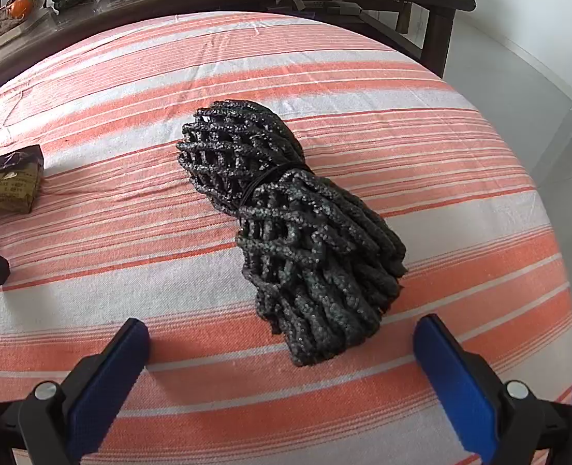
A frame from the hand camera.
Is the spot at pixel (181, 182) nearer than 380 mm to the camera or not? Yes
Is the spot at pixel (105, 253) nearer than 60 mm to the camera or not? No
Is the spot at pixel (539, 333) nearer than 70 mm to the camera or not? No
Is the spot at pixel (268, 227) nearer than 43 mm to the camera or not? No
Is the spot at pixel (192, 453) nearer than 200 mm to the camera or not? Yes
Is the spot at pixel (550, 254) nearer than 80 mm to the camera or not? No
